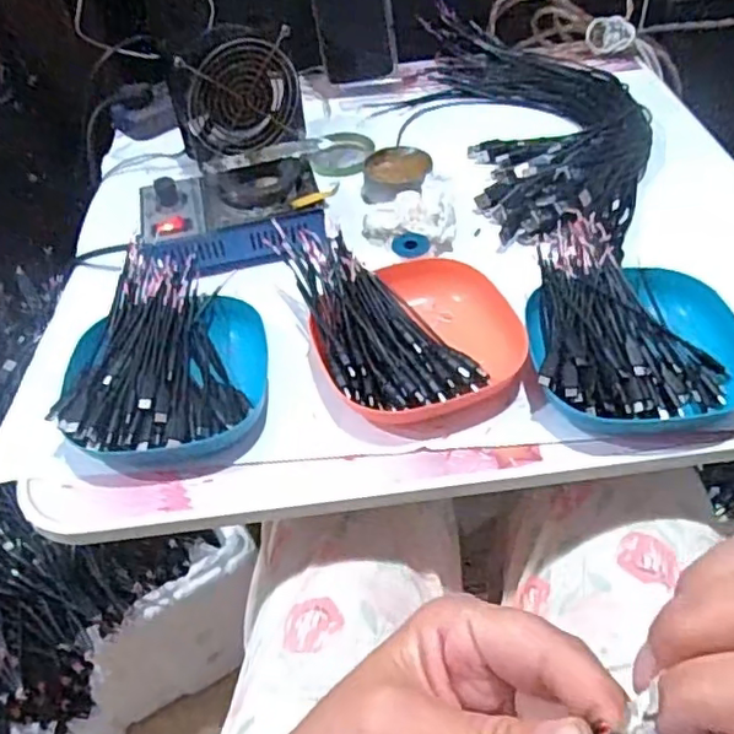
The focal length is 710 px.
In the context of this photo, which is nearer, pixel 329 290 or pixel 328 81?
pixel 329 290

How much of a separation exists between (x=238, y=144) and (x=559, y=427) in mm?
438

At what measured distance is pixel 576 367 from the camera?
0.45 meters

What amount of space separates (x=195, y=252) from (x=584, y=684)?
446 millimetres

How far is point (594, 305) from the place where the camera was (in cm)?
48.7

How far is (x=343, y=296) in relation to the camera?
1.659 feet

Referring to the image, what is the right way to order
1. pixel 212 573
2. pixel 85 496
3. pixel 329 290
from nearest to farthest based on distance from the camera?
pixel 85 496, pixel 329 290, pixel 212 573

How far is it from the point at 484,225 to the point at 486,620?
0.45 metres

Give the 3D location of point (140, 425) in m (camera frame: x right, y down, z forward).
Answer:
(-0.143, 0.037, 0.451)

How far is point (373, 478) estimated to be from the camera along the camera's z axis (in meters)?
0.45

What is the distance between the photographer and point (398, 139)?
0.72 metres

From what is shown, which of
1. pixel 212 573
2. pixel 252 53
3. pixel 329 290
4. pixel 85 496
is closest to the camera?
pixel 85 496

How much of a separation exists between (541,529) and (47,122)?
0.70 meters

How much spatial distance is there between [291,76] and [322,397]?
14.05 inches

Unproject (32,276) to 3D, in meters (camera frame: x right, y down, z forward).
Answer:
(-0.423, -0.114, 0.903)

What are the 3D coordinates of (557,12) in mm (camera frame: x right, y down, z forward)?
(213, -394, 796)

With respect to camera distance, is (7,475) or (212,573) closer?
(7,475)

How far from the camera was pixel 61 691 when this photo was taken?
2.386 ft

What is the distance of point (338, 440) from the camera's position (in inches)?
18.56

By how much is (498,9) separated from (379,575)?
64.3 cm

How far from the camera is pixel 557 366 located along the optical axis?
0.45 m

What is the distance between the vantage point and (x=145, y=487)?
45.5 cm

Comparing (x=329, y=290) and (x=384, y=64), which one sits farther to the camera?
(x=384, y=64)
